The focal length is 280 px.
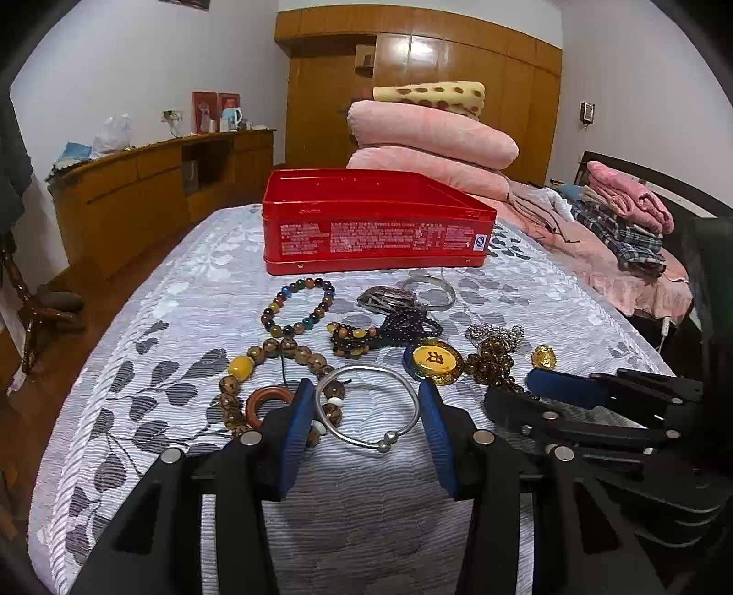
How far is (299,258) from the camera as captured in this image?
9.59 inches

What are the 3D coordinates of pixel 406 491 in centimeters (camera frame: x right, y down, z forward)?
(1.7, 8.0, 10.6)

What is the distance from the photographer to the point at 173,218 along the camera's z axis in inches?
54.21

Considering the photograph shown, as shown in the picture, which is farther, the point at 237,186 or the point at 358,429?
the point at 237,186

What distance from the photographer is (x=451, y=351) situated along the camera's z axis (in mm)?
175

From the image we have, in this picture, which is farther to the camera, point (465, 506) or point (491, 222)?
point (491, 222)

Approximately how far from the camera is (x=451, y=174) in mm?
902

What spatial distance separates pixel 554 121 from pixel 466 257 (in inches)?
146.36

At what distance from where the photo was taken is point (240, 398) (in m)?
0.138

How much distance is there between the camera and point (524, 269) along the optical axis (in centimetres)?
31.7

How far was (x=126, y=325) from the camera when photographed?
168mm

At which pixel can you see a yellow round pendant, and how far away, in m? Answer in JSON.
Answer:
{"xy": [433, 361], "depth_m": 0.168}

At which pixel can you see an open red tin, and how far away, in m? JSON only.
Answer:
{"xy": [375, 233], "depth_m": 0.248}

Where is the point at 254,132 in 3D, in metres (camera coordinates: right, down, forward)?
(-0.988, -1.586, 1.976)

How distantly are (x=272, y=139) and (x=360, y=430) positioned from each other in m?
2.972

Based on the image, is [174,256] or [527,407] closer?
[527,407]

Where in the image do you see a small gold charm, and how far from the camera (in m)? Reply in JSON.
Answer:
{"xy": [544, 358], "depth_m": 0.178}

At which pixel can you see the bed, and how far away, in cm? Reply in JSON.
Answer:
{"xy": [183, 293], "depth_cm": 21.2}

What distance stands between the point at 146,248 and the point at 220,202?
2.500ft

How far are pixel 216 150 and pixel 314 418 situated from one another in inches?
94.33

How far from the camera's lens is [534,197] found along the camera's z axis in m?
0.959

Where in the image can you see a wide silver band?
(430,290)

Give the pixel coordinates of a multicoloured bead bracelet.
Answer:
[298,306]
